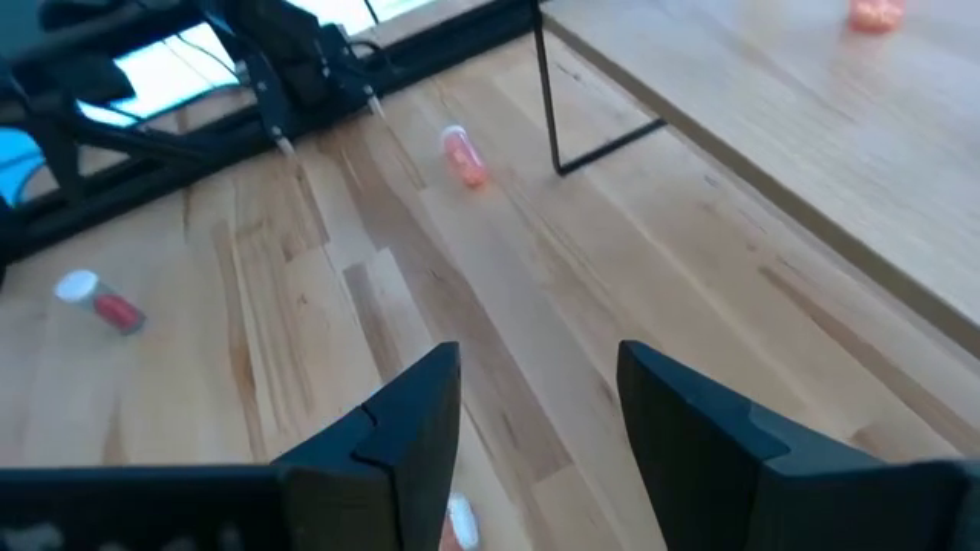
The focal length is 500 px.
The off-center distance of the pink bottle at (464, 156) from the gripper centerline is 44 millimetres left.
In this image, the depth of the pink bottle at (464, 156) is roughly 452 millimetres.
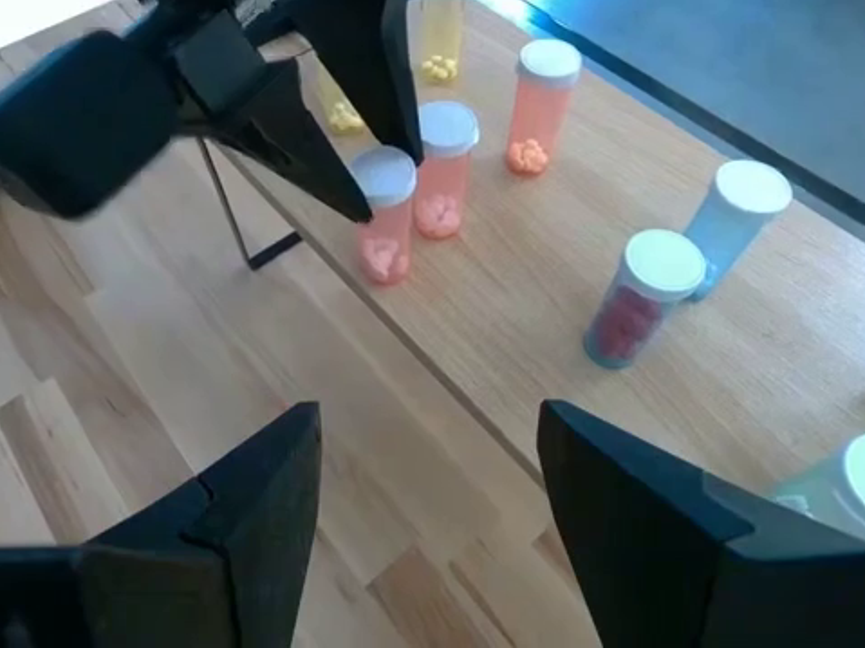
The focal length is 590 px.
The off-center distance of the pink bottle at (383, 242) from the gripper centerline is 11 millimetres left.
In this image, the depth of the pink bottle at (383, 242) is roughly 247 millimetres.
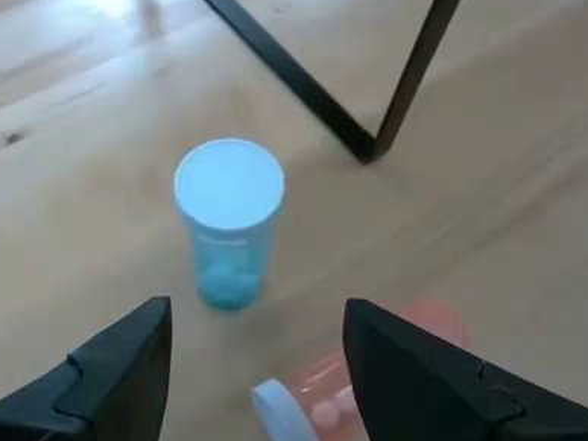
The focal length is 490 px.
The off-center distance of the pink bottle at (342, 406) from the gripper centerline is 27 millimetres right.
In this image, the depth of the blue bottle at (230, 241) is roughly 117 millimetres.
